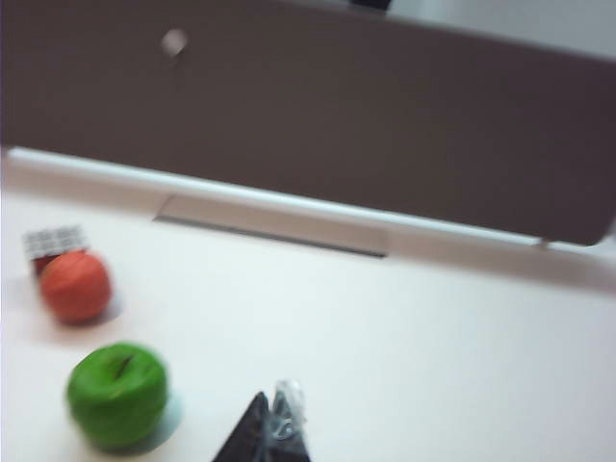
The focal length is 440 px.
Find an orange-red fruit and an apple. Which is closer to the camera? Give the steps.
Orange-red fruit: at (75, 288), depth ≈ 44.8 cm
Apple: at (116, 390), depth ≈ 34.0 cm
Compare the depths: 34.0 < 44.8
Closer: apple
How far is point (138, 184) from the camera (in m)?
0.78
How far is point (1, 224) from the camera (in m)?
0.61
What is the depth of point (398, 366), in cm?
50.7
